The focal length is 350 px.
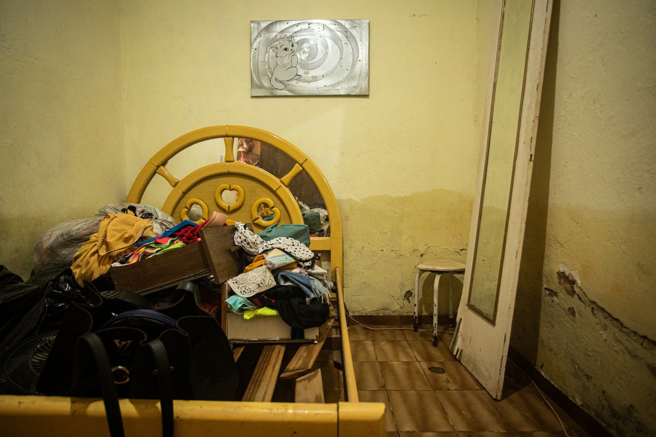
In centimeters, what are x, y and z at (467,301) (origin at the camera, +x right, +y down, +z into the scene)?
(90, 54, 228)

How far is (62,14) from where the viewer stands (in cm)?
209

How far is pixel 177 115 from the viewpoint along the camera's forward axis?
9.03 ft

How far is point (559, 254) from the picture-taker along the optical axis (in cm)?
179

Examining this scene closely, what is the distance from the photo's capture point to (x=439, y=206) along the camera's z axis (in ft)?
9.20

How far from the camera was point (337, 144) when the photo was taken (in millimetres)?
2771

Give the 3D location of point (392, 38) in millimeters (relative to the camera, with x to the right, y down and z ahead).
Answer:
(494, -1394, 2716)

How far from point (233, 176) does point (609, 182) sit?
2.13 meters

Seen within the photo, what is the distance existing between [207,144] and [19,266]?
55.0 inches

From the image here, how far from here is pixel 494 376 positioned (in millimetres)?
1786

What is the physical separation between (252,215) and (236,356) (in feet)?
4.21

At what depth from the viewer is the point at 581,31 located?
1.69 metres

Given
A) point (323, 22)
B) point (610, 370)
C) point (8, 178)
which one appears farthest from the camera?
point (323, 22)

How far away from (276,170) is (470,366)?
1812 mm

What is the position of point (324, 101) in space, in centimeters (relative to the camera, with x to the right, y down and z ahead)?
(-3, -92, 274)

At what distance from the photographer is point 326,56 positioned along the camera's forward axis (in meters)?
2.69

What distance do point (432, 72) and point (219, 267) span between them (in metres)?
2.23

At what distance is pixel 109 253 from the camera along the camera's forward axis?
5.40 feet

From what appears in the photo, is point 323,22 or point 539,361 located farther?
point 323,22

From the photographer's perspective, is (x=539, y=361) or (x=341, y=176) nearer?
(x=539, y=361)

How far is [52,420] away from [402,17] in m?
3.03

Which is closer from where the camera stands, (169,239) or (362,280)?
(169,239)

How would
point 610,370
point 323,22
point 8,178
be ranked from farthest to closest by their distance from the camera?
point 323,22, point 8,178, point 610,370
